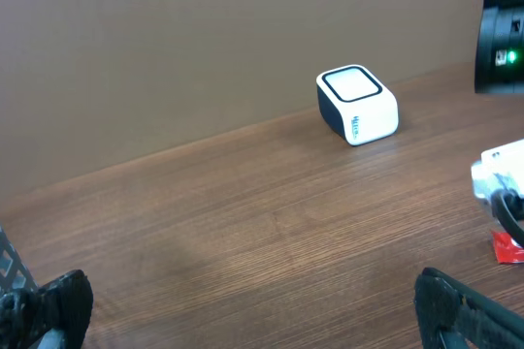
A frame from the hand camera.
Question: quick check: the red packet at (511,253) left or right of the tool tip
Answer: right

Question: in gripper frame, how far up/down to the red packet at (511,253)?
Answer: down 10.8 cm

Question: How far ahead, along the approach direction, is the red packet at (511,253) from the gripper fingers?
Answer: 14.3 cm

